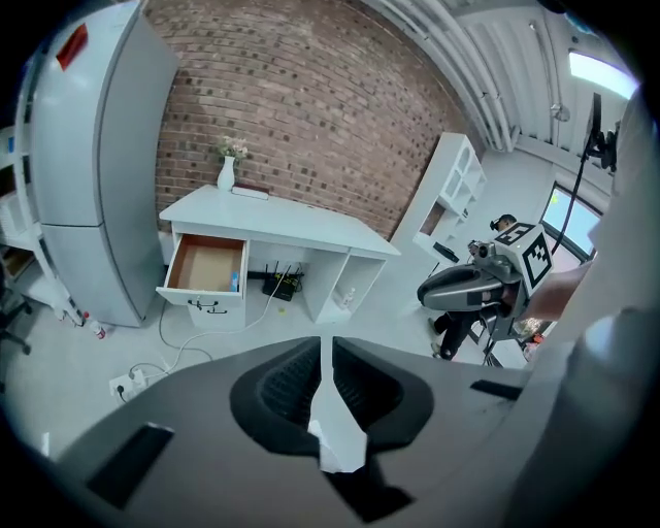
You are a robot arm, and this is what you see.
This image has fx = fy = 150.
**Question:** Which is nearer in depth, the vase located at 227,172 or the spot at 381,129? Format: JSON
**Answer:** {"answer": "vase located at 227,172"}

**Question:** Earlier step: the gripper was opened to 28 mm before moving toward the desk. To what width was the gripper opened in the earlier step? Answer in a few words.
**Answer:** 28 mm

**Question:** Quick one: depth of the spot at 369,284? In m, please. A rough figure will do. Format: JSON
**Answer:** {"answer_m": 1.24}

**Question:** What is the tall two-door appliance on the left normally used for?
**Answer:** It is a refrigerator, normally used to keep food and drinks cold.

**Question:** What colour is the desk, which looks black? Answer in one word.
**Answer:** White

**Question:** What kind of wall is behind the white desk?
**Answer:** The wall behind the desk is made of brick.

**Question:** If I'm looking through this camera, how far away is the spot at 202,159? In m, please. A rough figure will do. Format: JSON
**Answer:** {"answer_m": 0.77}

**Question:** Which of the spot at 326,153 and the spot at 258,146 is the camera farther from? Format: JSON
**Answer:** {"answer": "spot at 326,153"}

